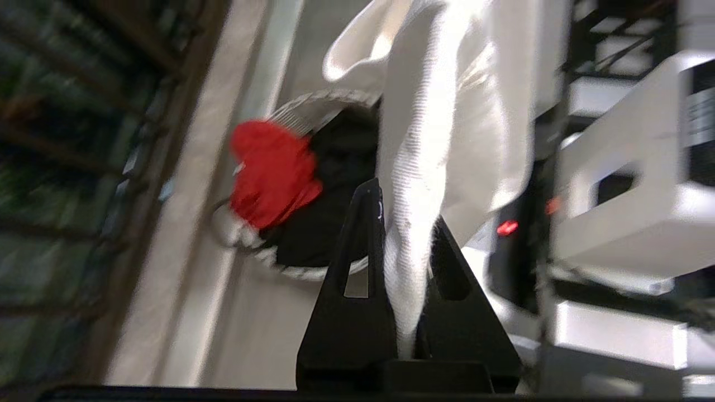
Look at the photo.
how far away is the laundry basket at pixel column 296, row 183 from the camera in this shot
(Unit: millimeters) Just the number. 641
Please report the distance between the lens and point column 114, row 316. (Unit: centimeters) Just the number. 69.6
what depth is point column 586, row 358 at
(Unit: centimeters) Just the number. 43.0
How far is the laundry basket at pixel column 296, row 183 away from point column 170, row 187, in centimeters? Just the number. 31.6
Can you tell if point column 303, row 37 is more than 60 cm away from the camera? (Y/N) Y
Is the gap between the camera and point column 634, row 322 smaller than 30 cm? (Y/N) N
